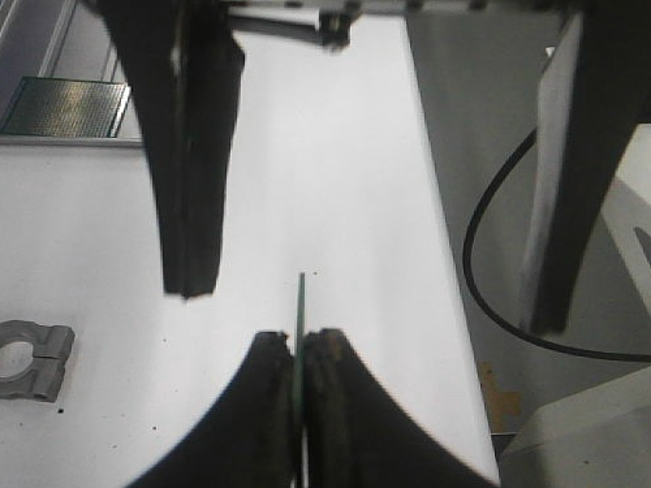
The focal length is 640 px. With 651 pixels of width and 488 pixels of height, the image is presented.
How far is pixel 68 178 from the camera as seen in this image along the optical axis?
40.6 centimetres

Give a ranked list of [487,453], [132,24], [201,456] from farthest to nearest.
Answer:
[487,453], [132,24], [201,456]

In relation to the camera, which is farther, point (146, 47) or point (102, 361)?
point (102, 361)

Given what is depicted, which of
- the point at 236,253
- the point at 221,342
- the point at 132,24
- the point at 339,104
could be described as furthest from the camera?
the point at 339,104

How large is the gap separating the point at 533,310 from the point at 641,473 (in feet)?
1.860

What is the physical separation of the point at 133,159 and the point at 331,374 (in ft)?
1.150

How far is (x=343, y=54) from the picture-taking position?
496 millimetres

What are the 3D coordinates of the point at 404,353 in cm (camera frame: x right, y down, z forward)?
(4.2, 5.9, 34.9)

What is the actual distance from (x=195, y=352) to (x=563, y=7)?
10.05 inches

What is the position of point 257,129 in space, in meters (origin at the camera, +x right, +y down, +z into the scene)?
(-0.048, -0.080, 0.443)

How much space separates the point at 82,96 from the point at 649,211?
403 millimetres

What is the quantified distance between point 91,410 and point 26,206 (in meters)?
0.146

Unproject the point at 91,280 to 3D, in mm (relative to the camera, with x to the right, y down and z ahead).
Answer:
(-134, 21, 363)

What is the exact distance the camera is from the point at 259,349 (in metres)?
0.118

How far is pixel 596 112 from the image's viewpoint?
0.129m

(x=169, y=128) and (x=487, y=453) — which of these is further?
(x=487, y=453)

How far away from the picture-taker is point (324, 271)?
377 mm

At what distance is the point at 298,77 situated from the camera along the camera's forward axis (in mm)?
479

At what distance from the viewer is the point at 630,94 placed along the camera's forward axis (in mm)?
127

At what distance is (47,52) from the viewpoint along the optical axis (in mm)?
473

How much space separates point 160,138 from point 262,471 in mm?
90

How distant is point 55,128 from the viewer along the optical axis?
0.427 m
